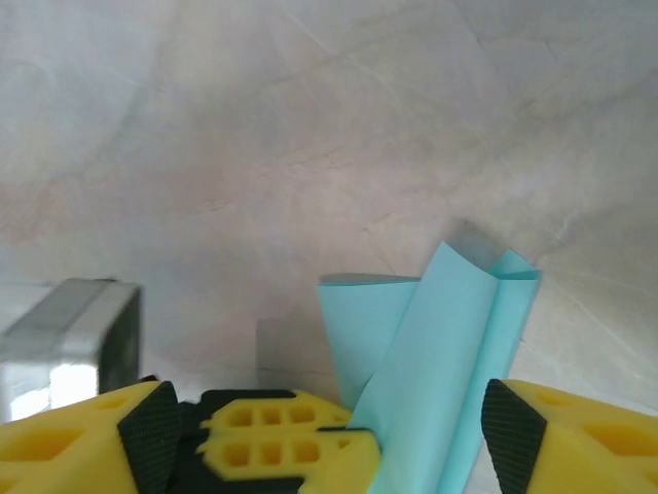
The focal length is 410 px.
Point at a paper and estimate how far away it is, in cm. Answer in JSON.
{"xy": [418, 345], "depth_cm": 14.1}
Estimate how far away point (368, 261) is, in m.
0.148
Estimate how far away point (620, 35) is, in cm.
9.4
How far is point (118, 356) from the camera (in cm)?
12.2
